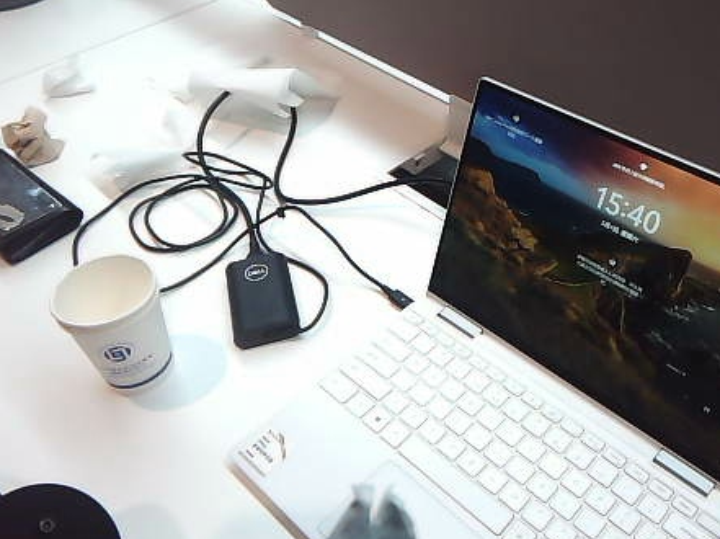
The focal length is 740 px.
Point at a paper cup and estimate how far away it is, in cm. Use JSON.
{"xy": [111, 320], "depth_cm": 52.4}
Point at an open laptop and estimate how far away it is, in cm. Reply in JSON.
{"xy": [626, 337], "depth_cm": 53.0}
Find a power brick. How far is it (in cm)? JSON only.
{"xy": [262, 296], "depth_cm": 63.4}
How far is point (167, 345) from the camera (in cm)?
58.7
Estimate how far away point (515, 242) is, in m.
0.578
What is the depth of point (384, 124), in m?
0.865
